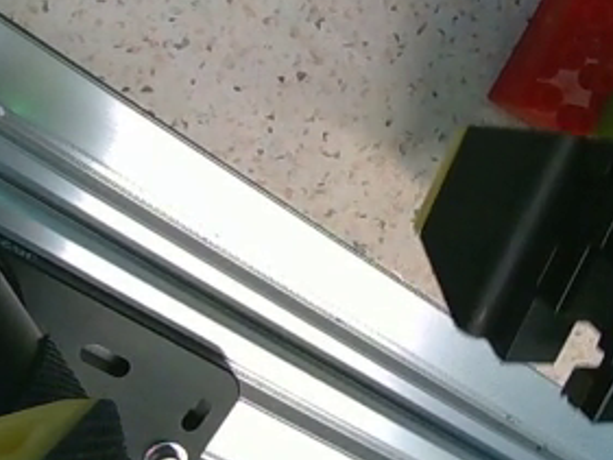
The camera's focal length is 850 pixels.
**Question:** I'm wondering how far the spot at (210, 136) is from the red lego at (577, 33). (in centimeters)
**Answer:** 12.4 cm.

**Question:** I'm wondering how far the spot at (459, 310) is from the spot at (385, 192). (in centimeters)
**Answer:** 7.1 cm.

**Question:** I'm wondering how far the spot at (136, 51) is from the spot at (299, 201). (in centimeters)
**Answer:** 7.1 cm.

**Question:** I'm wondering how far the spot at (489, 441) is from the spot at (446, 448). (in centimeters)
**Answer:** 1.9 cm.

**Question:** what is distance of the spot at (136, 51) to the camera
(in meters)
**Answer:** 0.249 m.

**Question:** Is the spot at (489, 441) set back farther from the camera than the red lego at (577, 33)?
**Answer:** Yes.

